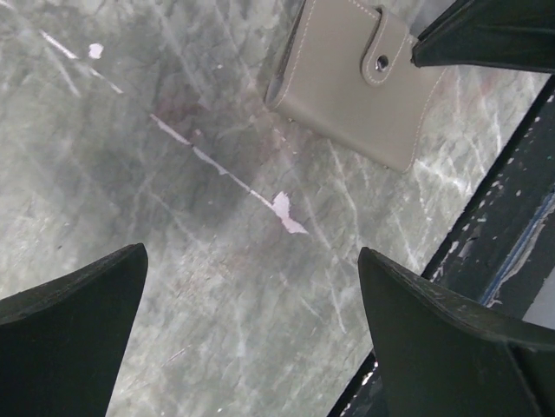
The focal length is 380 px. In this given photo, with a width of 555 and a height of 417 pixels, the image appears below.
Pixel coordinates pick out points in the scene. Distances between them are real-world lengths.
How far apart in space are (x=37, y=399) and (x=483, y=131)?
30.7cm

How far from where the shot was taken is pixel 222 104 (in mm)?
203

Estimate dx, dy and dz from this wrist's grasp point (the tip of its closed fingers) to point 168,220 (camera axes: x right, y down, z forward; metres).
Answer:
(-0.049, -0.012, 0.054)

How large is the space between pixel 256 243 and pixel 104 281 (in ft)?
0.401

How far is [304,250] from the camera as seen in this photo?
24.0 centimetres

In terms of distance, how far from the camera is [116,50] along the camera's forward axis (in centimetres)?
17.8

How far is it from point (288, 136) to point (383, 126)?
0.190 feet

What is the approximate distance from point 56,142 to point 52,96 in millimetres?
21

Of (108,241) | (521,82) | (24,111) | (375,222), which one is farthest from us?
(521,82)

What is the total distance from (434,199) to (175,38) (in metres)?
0.204

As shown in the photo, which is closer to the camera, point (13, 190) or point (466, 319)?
point (466, 319)

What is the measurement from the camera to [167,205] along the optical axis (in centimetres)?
20.1

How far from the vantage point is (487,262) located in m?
0.308

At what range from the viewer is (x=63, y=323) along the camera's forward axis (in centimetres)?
8.8

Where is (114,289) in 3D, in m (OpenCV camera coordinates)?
(-0.052, 0.026, 0.117)

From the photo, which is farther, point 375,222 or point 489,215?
point 489,215

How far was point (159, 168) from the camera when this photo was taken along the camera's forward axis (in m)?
0.196

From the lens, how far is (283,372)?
0.251m

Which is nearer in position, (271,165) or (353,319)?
(271,165)

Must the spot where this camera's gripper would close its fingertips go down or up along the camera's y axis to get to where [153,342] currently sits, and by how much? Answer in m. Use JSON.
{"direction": "down", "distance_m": 0.059}

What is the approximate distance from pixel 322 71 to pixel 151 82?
90 millimetres

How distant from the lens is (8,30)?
160mm

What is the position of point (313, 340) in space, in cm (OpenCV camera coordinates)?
(2.4, 9.0, 25.6)

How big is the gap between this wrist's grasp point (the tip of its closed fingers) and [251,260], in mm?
79

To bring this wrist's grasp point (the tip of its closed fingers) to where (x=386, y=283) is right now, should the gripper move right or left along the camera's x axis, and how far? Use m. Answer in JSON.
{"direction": "right", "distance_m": 0.044}

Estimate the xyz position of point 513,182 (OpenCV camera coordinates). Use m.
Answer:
(0.190, -0.021, 0.304)

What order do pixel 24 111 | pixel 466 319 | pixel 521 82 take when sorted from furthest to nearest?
1. pixel 521 82
2. pixel 24 111
3. pixel 466 319
